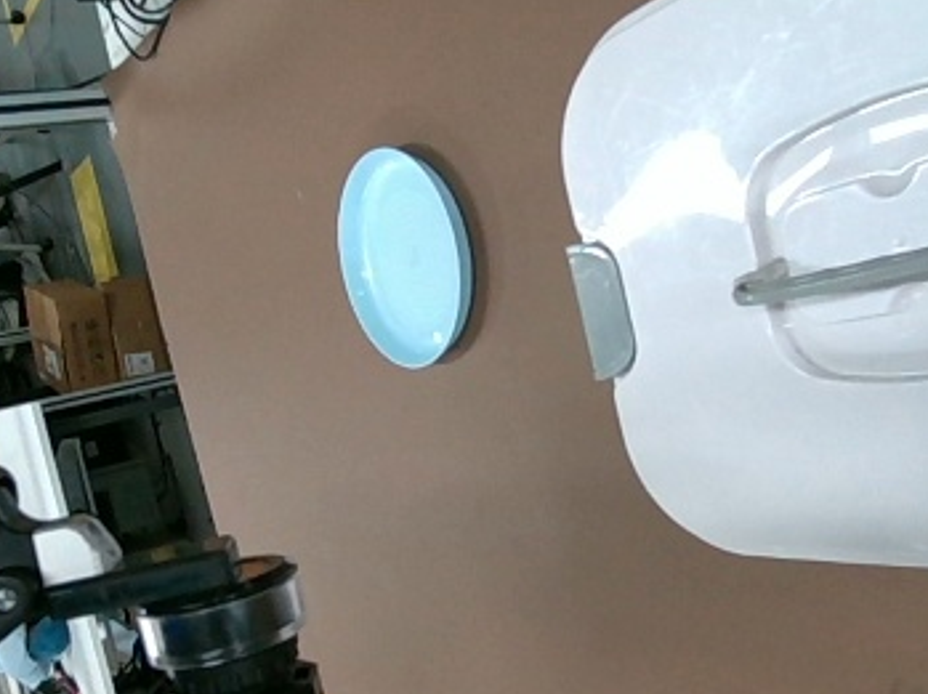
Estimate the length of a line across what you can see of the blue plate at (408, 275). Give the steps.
Real size ≈ 18.1 cm
Edge pixels: (390, 150), (421, 366)
Size in the image = √((421 − 390)² + (366 − 150)²) = 218 px
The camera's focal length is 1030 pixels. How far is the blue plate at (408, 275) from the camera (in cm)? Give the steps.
Distance from the camera = focal length × real size ÷ size in the image = 1030 × 18.1 ÷ 218 = 85.5 cm
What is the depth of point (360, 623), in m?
1.12
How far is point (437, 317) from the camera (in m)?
0.85
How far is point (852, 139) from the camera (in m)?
0.36
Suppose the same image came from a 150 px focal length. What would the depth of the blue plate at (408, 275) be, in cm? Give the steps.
Distance from the camera = focal length × real size ÷ size in the image = 150 × 18.1 ÷ 218 = 12.5 cm
